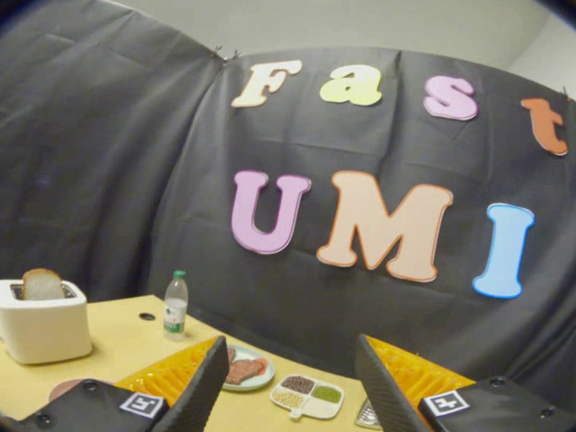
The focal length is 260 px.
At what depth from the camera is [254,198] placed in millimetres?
847

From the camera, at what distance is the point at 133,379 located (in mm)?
74

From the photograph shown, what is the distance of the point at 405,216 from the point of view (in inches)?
25.18

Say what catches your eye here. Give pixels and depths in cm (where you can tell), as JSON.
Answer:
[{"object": "glossy cream plastic toaster", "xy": [40, 329]}, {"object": "tabletop", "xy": [261, 428], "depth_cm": 32.8}, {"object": "clear plastic bottle", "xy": [175, 306]}]

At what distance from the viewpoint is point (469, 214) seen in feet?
1.85

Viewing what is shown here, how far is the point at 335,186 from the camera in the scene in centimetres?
74.1

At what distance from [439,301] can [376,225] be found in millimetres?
293

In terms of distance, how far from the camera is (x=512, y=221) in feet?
1.63

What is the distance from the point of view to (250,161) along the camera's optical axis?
0.89 meters

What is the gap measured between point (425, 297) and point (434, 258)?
121 millimetres

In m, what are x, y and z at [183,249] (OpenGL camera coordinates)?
(-0.416, -0.145, -0.964)

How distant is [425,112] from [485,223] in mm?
414

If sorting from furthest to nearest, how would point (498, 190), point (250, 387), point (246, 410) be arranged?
1. point (498, 190)
2. point (250, 387)
3. point (246, 410)

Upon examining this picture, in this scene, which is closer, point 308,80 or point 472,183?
point 472,183

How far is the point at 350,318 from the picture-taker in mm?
659

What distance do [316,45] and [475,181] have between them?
0.88 m

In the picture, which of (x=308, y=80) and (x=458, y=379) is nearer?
(x=458, y=379)

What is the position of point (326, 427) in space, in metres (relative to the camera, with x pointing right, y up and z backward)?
(0.072, -0.482, -0.346)
